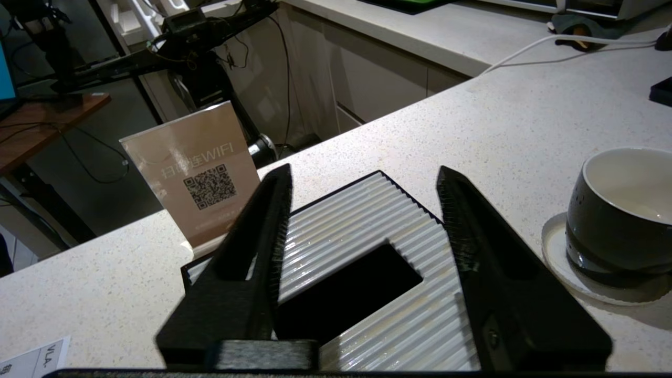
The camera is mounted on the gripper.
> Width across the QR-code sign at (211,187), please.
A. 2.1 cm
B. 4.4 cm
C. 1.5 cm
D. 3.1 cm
B.
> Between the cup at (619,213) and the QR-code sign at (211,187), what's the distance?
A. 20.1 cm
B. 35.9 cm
B.
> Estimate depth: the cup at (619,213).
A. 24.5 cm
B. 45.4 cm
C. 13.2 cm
A.
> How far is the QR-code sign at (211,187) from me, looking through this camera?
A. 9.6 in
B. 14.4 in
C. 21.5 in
B.
